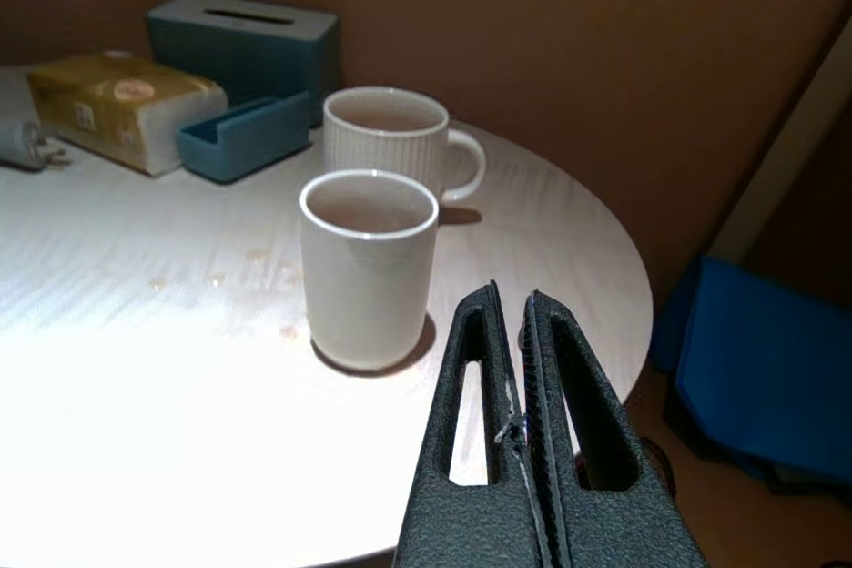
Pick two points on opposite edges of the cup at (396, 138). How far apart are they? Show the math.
Physical span ≈ 13.0 cm
Edge pixels: (324, 119), (485, 162)
Span in pixels = √((485 − 324)² + (162 − 119)²) = 167 px
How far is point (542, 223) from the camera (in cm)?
52.6
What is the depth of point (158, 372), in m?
0.342
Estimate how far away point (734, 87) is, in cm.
70.8
